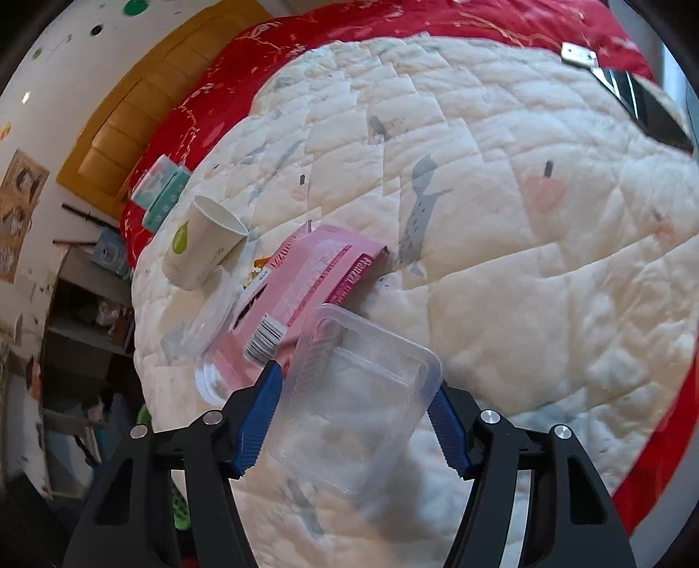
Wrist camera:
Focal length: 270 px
Quick check: how far is the pink wrapper near (302, 288) from the tipped paper cup near (203, 244) in centimeters? Number only.
Answer: 13.6
What's the distance from my viewpoint to the white quilt near (503, 262) in centimeters? Number only.
Answer: 12.2
How far away does the pink wrapper near (302, 288) sit from the point where this was shot in centimeters? Number only.
Answer: 15.4
Measured from the camera, is pixel (483, 373) farther than the tipped paper cup near (203, 244)?
Answer: No.
